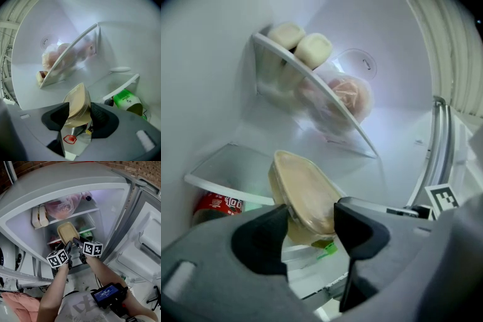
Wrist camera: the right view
Q1. Farther one, the surface at (261, 152) or the surface at (257, 90)?
A1. the surface at (261, 152)

Q2. Can you tell how far the surface at (360, 187) is from the camera?
A2. 31.5 cm

Q3. What's the depth of the surface at (355, 149) in this frame?
A3. 37.2 cm

Q4. In this picture, how far from the camera is the surface at (300, 85)?
A4. 14.0 cm

Q5. distance from the surface at (355, 149) to the surface at (310, 143)?
A5. 20.8 cm

Q6. quick q: the surface at (310, 143) under 27 cm from the cam? True or false?
A6. false

Q7. Depth reading at the surface at (366, 120)?
A7. 37.4 cm

